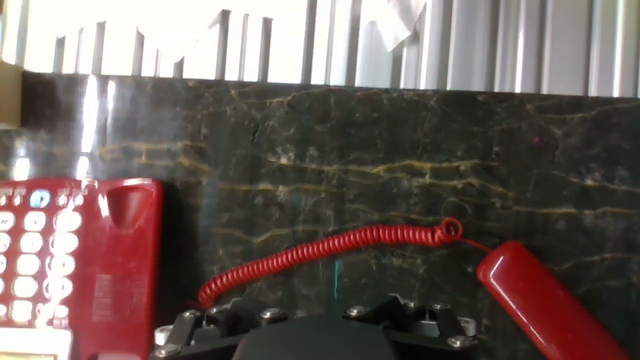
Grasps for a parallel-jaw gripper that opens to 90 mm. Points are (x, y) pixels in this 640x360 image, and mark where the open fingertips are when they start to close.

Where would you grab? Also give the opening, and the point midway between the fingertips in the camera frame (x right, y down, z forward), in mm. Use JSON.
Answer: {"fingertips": [[321, 225], [331, 265]], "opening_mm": 36, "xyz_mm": [3, 60, 389]}

